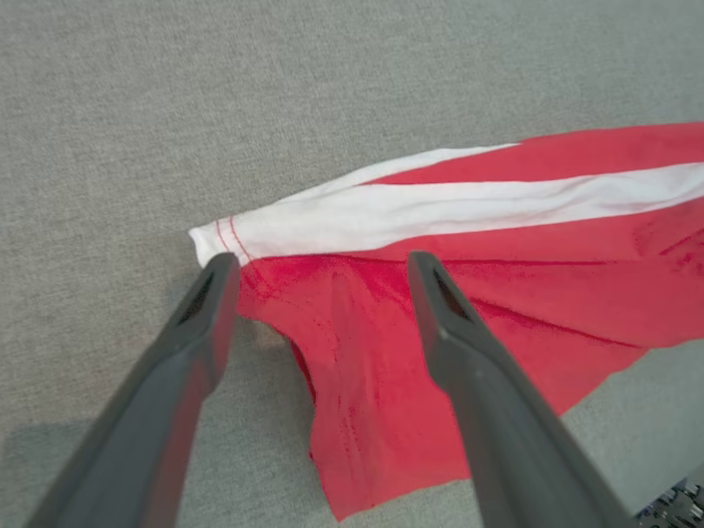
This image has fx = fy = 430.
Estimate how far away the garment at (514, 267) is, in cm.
22.3
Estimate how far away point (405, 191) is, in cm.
19.2
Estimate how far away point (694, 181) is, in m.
0.23
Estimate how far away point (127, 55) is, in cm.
19.0
